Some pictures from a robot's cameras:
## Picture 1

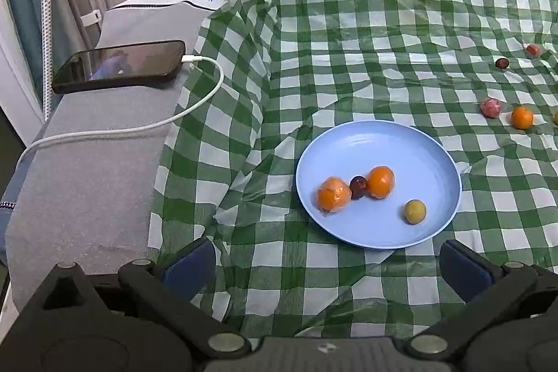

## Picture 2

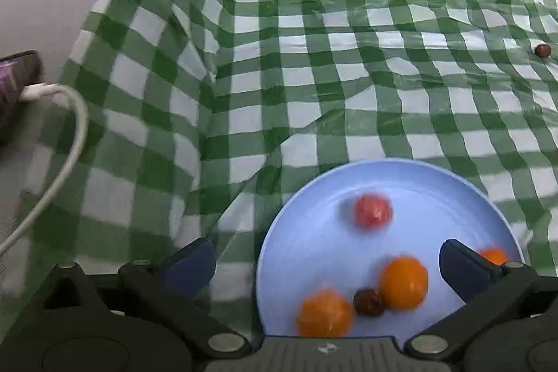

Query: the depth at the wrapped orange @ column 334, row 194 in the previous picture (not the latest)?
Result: 0.381 m
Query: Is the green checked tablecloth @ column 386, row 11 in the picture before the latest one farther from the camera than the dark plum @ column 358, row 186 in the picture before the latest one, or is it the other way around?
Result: The green checked tablecloth
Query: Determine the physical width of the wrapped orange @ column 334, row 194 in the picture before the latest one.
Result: 0.042 m
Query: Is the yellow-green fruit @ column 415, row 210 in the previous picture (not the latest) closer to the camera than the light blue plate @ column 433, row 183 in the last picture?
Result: No
